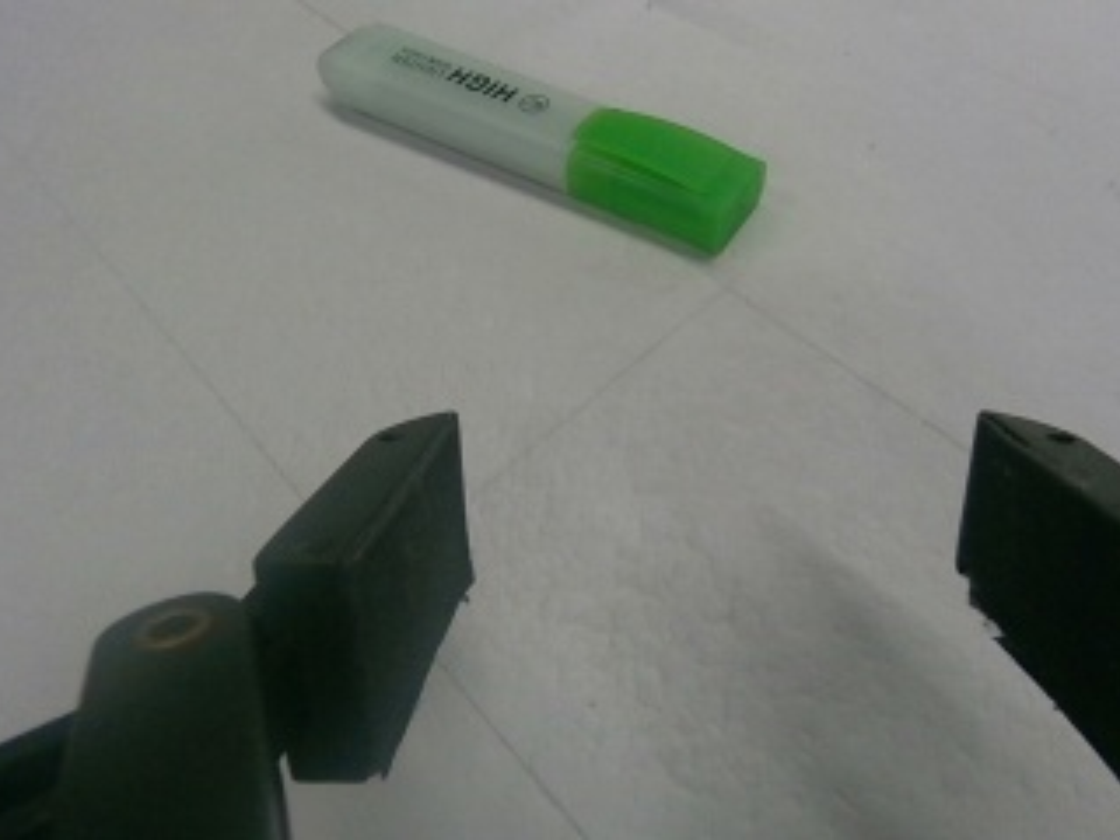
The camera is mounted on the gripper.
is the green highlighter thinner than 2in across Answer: Yes.
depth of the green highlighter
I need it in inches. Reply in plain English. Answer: Along the camera's viewing axis, the green highlighter is 6.6in out.
